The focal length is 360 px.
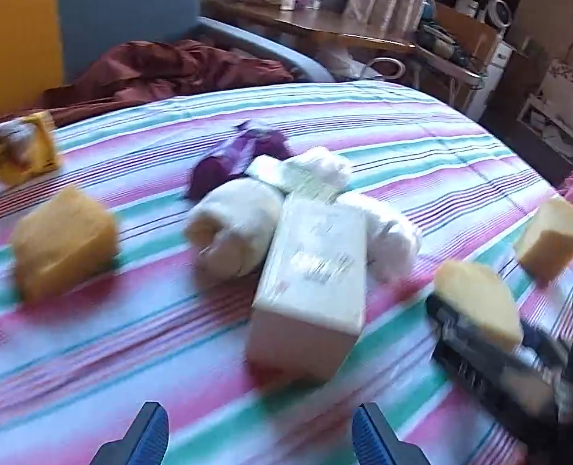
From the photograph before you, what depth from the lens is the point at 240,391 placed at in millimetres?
172

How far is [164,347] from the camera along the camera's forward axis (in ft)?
0.597

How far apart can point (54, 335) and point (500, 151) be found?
0.716 m

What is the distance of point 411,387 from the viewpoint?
0.640 ft

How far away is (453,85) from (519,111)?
0.824 metres

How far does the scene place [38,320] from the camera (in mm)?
172

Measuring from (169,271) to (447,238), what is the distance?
0.820 feet

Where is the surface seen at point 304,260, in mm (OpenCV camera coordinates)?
(9, 15, 184)

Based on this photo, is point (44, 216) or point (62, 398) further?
point (44, 216)

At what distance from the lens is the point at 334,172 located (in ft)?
1.023

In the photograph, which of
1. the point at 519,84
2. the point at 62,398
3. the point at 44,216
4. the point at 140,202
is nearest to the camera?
the point at 62,398

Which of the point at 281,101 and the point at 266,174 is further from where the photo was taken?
the point at 281,101

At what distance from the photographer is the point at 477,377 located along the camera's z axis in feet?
0.485

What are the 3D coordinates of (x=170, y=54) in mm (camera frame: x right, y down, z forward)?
(-190, -324, 558)

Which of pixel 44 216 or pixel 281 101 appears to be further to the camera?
pixel 281 101

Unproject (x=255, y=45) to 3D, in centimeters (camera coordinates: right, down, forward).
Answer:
(-5.9, -43.1, 74.1)

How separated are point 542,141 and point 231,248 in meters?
2.753

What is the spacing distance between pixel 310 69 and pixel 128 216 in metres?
0.556

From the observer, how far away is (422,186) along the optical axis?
0.385 meters

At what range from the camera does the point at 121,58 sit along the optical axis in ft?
1.628

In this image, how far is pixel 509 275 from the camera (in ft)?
1.002

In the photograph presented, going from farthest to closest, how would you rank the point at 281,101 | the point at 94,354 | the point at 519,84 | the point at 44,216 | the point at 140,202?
the point at 519,84, the point at 281,101, the point at 140,202, the point at 44,216, the point at 94,354

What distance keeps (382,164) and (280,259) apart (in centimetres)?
26.2
